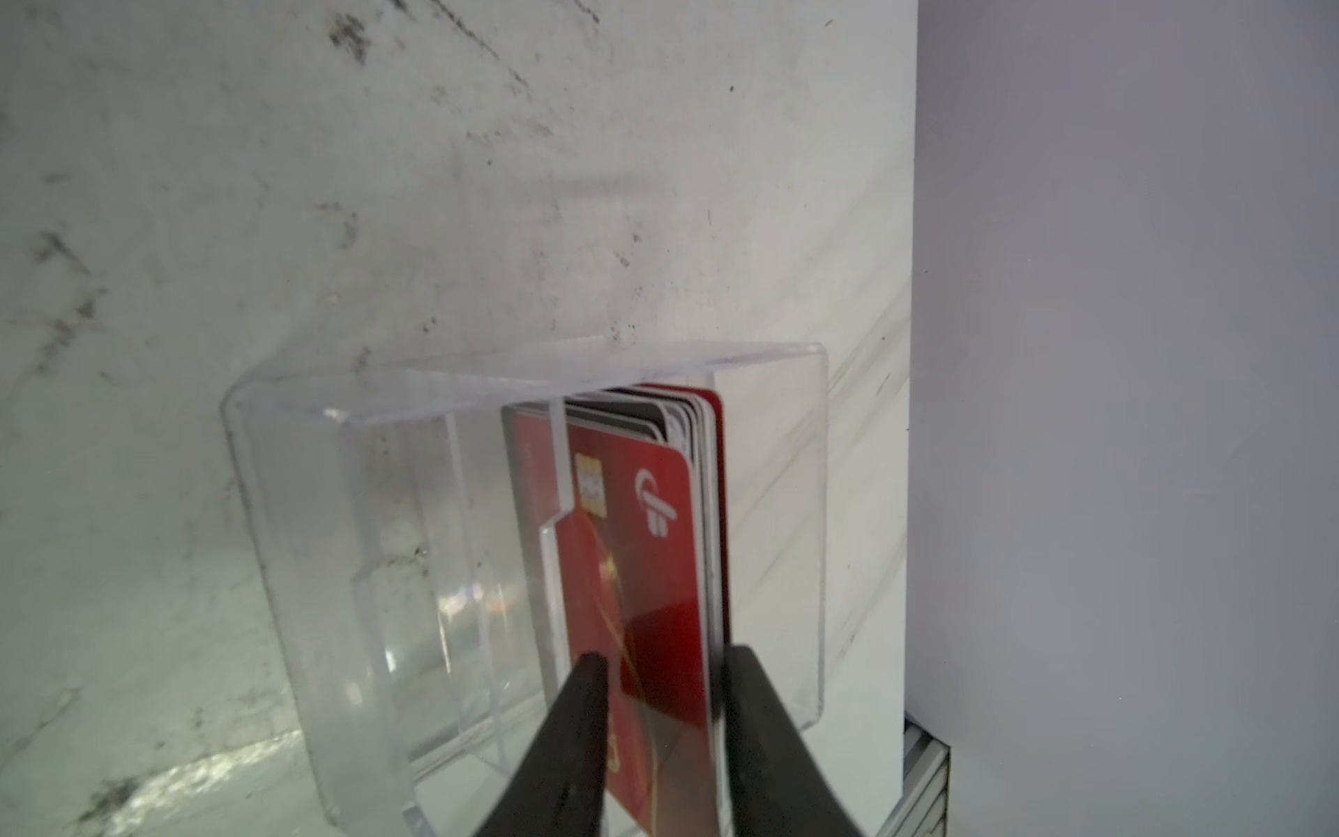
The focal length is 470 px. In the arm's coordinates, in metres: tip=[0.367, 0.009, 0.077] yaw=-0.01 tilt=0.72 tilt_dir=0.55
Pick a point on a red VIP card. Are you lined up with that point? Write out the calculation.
Red VIP card: at (630, 533)
Going straight down, the gripper lands at: (663, 678)
Offset right in the image ≈ -0.008 m
Offset up in the image ≈ 0.030 m
Image right, in the arm's axes = (cos(yaw), sin(yaw)) = (cos(-0.01), sin(-0.01)) = (1.000, -0.010)
Image up, in the arm's axes = (-sin(yaw), cos(yaw)) = (0.010, 1.000)
Move = offset right × image right + offset up × image up = -0.008 × (1.000, -0.010) + 0.030 × (0.010, 1.000) = (-0.008, 0.030) m
Goal = tip + move = (0.367, 0.009) + (-0.008, 0.030) = (0.359, 0.039) m
Distance to move = √((-0.008)² + 0.030²) = 0.031 m
Lined up (within 0.02 m)? 0.031 ≥ 0.02, so no
